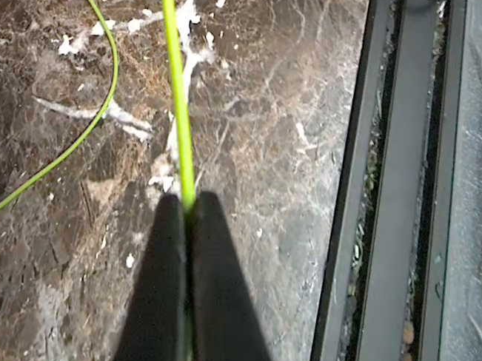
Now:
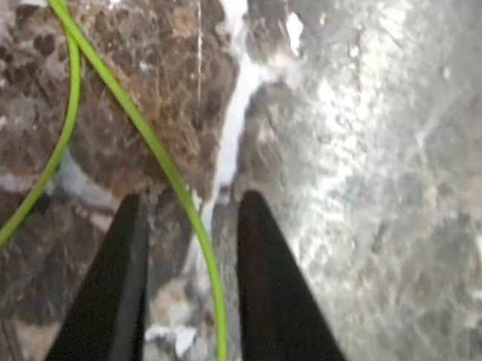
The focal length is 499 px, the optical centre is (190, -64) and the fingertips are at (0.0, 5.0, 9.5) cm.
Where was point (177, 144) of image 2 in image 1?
[161, 91]
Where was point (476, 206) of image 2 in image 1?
[294, 110]
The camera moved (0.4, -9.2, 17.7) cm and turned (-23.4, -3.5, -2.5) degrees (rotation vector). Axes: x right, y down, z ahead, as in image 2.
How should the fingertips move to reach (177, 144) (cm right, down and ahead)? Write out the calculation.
Same point in image 1: (161, 91)
Lens distortion: small
With the camera's turn undone = (161, 91) rotated by (23.4, 3.5, 2.5) degrees = (190, -118)
Disparity in y = -118 - 144 = -262 px
Pixels from centre = -118 - (-64) = -54 px
Depth = (focal length · move down - pixels from centre · move ahead) / disparity = (499 · (-9.2) - (-54) · 17.7) / (-262) = (-4590.8 - (-955.8)) / (-262) = -3635 / (-262) = 13.9 cm
Right of the camera ≈ -0.4 cm
Down from the camera ≈ 5.4 cm
Offset = (right, down, depth) - fingertips = (-0.4, 5.4, 13.9) - (0.0, 5.0, 9.5) = (-0.4, 0.4, 4.4) cm
If I closed now, would that point be between the fingertips? no
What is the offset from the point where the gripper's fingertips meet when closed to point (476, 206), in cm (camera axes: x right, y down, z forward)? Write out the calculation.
Same point in image 1: (294, 110)
Lens distortion: small
With the camera's turn undone = (294, 110) rotated by (23.4, 3.5, 2.5) degrees = (317, -95)
Disparity in y = -95 - 206 = -301 px
Pixels from centre = -95 - (-64) = -31 px
Depth = (focal length · move down - pixels from centre · move ahead) / disparity = (499 · (-9.2) - (-31) · 17.7) / (-301) = (-4590.8 - (-548.7)) / (-301) = -4042.1 / (-301) = 13.4 cm
Right of the camera ≈ 7.7 cm
Down from the camera ≈ 6.8 cm
Offset = (right, down, depth) - fingertips = (7.7, 6.8, 13.4) - (0.0, 5.0, 9.5) = (7.7, 1.8, 3.9) cm
If I closed now, would that point be between the fingertips? no
